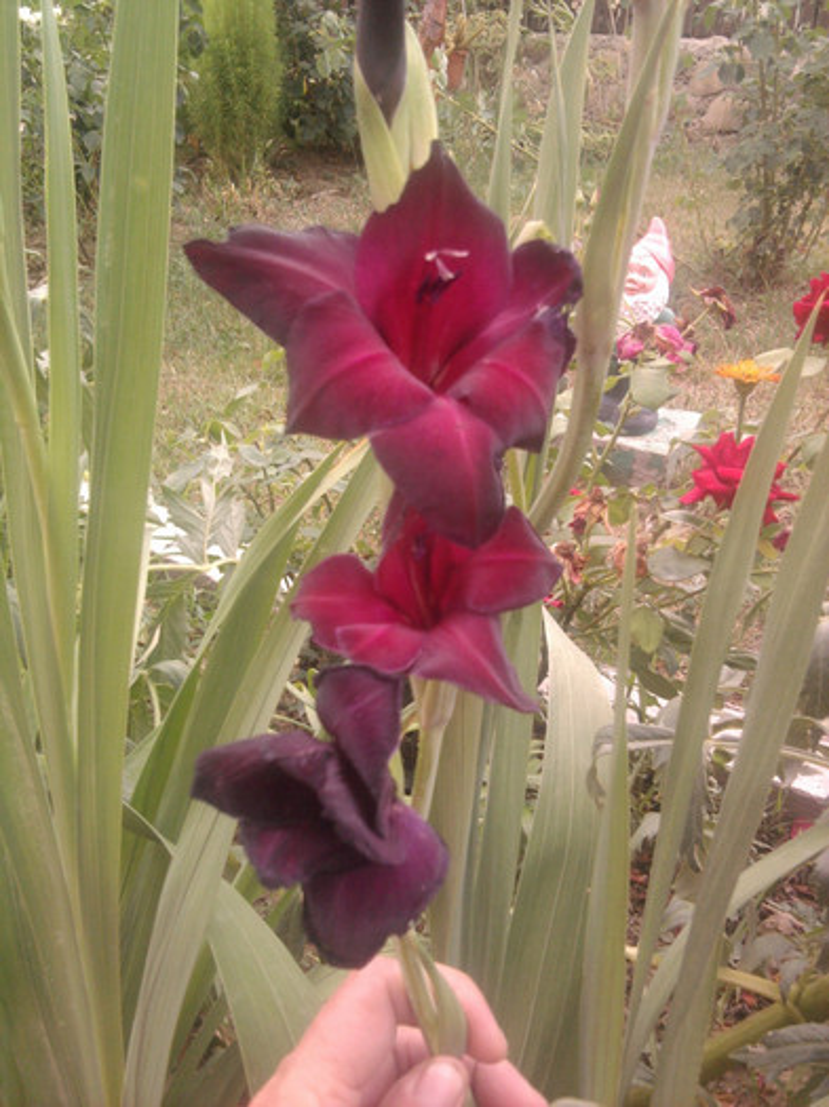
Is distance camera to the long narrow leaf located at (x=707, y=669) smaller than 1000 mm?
yes

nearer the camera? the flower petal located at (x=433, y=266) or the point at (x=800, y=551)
the flower petal located at (x=433, y=266)

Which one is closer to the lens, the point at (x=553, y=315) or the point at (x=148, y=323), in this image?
the point at (x=553, y=315)

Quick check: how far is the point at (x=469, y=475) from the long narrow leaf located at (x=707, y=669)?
242 mm

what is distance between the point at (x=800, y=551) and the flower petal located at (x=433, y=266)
215 mm

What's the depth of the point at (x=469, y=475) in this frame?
469 mm

